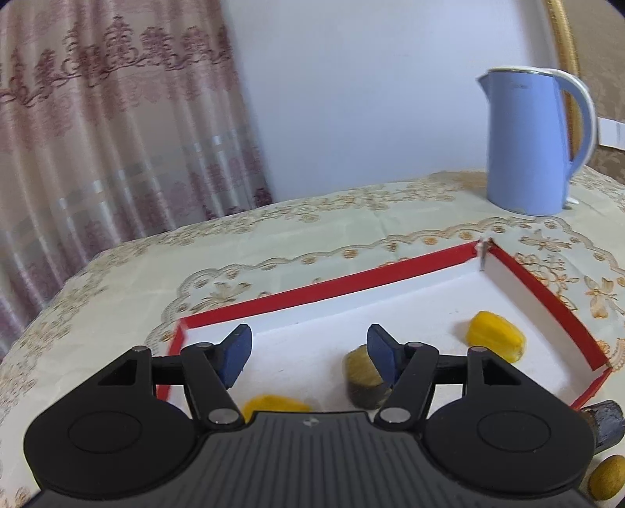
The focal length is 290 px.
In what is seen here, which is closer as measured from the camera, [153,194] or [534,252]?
[534,252]

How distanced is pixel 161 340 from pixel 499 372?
0.316 meters

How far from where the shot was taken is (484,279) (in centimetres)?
25.6

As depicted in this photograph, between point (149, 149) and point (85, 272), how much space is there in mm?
476

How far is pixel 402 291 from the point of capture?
0.268m

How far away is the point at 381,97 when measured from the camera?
976 millimetres

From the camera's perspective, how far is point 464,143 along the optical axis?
3.202 ft

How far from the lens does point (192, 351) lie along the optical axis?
0.092 meters

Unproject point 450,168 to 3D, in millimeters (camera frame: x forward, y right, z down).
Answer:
(1043, 563, -369)

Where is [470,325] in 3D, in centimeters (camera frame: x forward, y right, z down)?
(19.4, 12.1, 4.9)

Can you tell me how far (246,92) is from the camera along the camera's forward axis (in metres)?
1.104

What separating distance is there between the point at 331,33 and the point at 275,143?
546 mm

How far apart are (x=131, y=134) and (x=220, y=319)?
81.7 centimetres

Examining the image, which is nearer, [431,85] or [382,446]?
[382,446]

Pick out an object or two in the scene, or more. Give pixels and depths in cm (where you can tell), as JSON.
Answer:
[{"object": "white floor", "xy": [306, 355], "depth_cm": 23.1}, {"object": "dark block", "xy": [603, 428]}, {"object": "blue kettle", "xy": [531, 141], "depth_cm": 31.0}, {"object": "small yellow-brown fruit", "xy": [607, 478]}]

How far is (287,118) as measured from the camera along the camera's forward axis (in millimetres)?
1127

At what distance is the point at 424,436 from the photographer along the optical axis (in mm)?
53

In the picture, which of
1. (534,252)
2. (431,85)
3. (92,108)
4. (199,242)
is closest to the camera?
(534,252)
